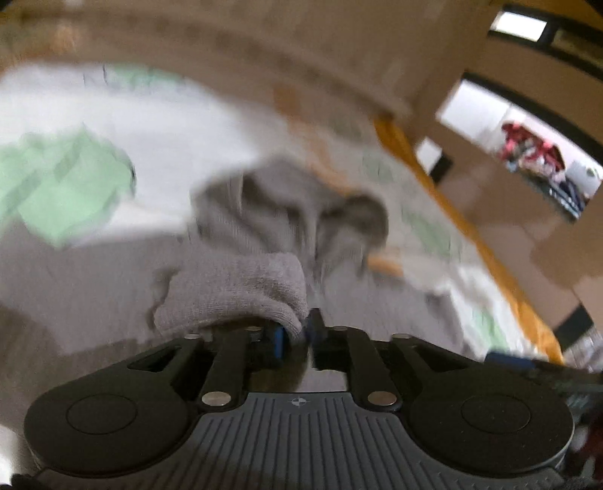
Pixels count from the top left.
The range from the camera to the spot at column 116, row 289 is 16.9 centimetres.
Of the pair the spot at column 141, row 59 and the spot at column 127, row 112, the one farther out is the spot at column 141, row 59.
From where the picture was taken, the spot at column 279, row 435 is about 4.9 centimetres away.
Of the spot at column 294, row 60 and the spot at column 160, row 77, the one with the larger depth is the spot at column 294, row 60.
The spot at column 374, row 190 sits 56.8 centimetres from the camera.
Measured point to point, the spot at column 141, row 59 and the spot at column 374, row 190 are 75.3 centimetres apart.
